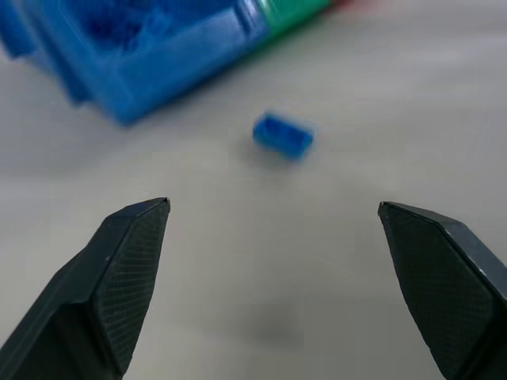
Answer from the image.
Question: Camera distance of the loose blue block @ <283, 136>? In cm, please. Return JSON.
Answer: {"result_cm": 16.6}

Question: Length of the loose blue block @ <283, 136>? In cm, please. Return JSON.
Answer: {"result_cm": 3.2}

